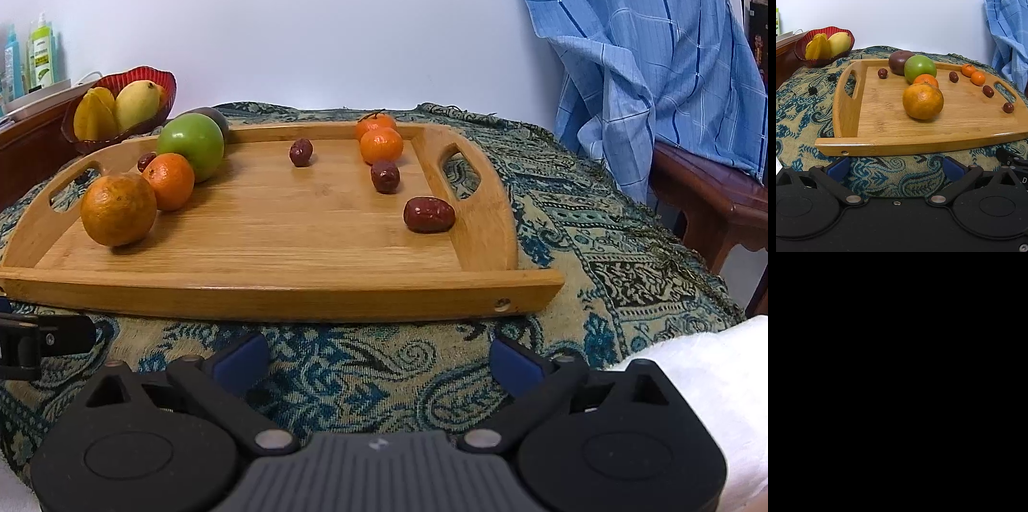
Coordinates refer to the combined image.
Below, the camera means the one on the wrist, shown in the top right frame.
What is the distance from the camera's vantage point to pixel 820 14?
0.439m

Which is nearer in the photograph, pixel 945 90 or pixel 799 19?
pixel 945 90

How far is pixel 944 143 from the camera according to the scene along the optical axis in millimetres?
153

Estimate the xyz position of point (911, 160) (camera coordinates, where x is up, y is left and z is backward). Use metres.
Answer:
(-0.039, -0.011, -0.161)

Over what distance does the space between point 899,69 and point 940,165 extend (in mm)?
202

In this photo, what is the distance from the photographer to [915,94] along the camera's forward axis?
0.541 ft

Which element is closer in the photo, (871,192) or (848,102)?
(871,192)

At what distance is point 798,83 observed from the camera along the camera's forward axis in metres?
0.285

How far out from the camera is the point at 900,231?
42 millimetres

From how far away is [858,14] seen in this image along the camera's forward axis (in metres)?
0.483

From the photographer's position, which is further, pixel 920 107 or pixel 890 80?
pixel 890 80

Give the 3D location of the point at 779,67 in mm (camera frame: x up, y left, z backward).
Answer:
(185, 393, -311)

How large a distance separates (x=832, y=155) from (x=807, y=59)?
1.192ft

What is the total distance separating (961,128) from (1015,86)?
461mm

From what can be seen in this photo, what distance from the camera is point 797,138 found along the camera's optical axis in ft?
0.532

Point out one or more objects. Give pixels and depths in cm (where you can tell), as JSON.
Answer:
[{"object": "green apple", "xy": [919, 67], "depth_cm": 22.5}, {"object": "red bowl", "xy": [800, 56], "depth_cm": 33.4}, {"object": "wooden tray", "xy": [936, 143], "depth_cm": 15.1}, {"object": "smaller orange", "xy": [926, 80]}, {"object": "patterned cloth", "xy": [791, 116], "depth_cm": 19.4}, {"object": "mango", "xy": [839, 43], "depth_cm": 35.5}]

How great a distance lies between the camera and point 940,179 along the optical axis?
151 mm

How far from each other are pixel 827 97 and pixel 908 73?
147mm
